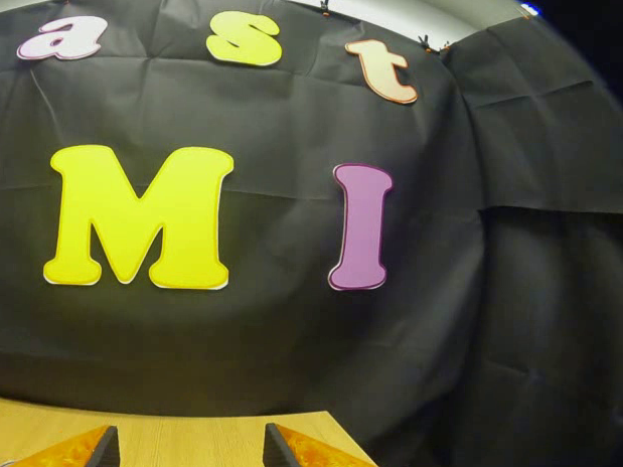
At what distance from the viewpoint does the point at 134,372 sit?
0.51 meters

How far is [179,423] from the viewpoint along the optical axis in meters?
0.53

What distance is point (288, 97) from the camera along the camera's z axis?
68.6cm

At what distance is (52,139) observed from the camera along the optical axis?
477mm

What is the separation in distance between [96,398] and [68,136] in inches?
25.64

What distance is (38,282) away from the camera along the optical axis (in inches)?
17.22

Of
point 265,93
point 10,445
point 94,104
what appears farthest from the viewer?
point 265,93

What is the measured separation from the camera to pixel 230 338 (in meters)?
0.59

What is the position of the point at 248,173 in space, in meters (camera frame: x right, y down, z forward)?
(-0.118, -0.135, 0.617)

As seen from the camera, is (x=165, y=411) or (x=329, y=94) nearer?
(x=165, y=411)

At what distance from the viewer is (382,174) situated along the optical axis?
0.73m

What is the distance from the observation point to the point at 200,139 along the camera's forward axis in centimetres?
59.1

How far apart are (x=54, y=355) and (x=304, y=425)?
0.59 m

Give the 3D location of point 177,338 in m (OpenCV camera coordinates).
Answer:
(-0.251, 0.229, 0.542)

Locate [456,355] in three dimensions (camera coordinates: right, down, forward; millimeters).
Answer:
(447, 352, 804)

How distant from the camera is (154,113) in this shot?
564mm

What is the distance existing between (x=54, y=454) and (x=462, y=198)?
3.083 feet

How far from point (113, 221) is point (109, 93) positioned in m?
0.34

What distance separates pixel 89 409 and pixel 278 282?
21.15 inches

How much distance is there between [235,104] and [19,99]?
49.9cm

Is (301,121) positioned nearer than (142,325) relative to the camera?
No

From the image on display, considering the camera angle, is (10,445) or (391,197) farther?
(391,197)

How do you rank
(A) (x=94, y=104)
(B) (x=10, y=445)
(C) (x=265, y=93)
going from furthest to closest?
(C) (x=265, y=93) → (A) (x=94, y=104) → (B) (x=10, y=445)
